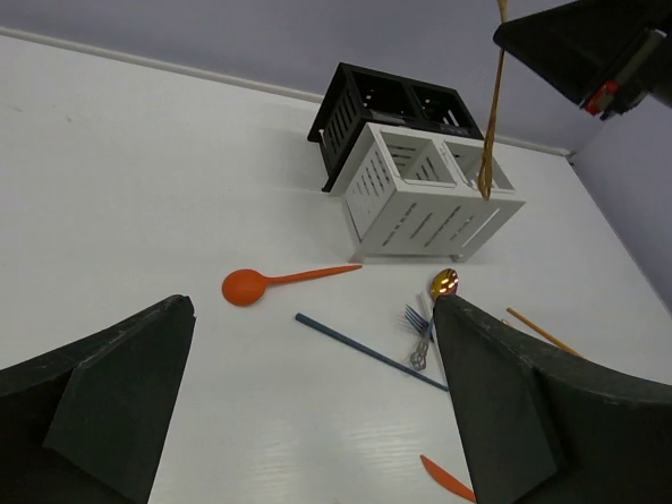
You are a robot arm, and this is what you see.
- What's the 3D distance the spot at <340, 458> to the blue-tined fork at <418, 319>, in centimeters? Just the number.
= 19.2
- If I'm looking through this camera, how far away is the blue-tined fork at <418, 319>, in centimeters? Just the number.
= 52.9
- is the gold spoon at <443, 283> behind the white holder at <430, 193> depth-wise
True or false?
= True.
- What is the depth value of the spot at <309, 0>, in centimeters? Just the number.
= 62.4
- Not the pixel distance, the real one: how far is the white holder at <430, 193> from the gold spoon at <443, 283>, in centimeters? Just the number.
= 14.2
